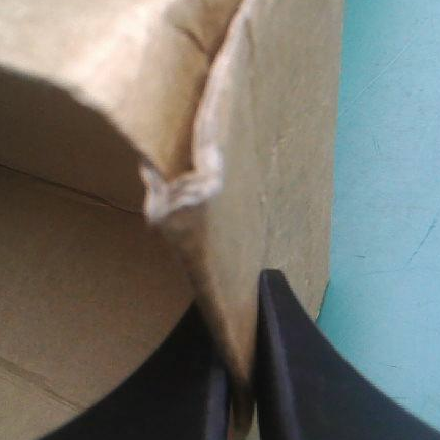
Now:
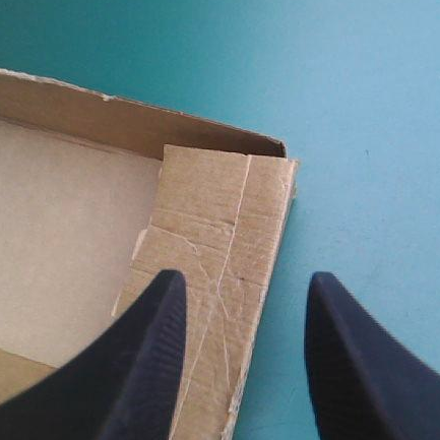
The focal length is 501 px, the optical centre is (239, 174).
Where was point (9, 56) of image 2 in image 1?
out of view
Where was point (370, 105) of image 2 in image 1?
out of view
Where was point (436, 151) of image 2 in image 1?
out of view
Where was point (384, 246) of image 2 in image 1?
out of view
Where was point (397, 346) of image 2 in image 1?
on the gripper
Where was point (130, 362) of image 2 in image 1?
on the gripper
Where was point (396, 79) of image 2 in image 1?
out of view
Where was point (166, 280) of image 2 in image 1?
on the gripper
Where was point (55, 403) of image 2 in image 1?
on the gripper
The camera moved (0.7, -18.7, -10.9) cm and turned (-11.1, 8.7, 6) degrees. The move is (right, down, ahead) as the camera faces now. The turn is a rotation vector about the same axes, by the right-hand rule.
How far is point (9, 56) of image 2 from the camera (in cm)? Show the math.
Match in image 1: out of view, so can't triangulate
Depth by eye ≈ 47.3 cm
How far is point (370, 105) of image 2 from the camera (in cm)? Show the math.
Match in image 1: out of view, so can't triangulate
Depth by eye ≈ 41.7 cm
